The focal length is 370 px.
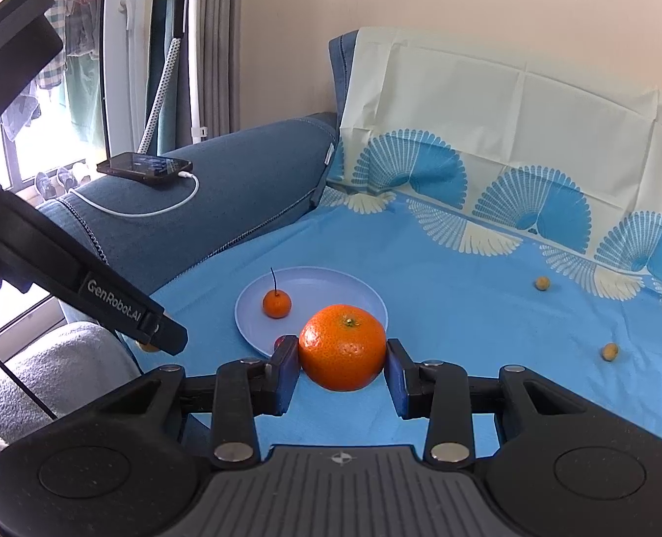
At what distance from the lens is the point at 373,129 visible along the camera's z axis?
75.4cm

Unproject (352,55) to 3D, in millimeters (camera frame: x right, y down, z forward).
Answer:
(46, -501, 758)

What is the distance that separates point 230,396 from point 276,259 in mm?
496

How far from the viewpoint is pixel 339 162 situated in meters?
0.800

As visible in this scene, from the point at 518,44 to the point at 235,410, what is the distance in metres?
0.837

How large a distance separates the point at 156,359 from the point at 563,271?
0.680 meters

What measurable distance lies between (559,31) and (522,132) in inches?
10.86

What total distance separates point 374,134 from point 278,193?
26.5 centimetres

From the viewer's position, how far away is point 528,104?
61.2 centimetres

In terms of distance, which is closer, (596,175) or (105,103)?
(596,175)

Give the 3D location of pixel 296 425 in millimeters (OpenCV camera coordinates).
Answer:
(-35, 155, 340)

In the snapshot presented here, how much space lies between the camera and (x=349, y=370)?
12.0 cm

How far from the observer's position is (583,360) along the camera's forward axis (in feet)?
1.361

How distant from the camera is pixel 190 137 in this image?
0.938 meters

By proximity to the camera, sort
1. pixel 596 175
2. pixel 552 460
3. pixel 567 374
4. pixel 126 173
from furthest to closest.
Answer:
pixel 596 175, pixel 126 173, pixel 567 374, pixel 552 460

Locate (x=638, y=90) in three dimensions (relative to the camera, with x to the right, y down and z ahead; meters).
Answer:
(0.633, -0.366, 0.490)

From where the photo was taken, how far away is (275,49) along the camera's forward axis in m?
0.971

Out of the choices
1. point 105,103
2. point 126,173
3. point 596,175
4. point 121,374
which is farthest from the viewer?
point 105,103

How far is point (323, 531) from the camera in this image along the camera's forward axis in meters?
0.041

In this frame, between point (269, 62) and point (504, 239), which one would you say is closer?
point (504, 239)

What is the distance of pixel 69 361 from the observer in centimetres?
27.7

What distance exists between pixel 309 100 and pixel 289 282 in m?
0.702

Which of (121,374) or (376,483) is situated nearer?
(376,483)
